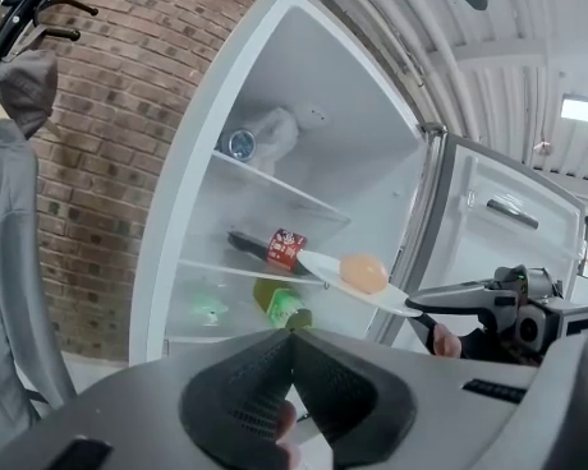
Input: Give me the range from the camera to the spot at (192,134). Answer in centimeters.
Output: roughly 16 cm
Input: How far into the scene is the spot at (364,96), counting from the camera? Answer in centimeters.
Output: roughly 32 cm
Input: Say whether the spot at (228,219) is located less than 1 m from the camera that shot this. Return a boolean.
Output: true
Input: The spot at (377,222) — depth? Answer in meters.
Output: roughly 0.47 m
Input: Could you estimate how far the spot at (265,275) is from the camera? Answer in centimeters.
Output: roughly 43 cm
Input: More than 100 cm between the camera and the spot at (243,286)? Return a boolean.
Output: false
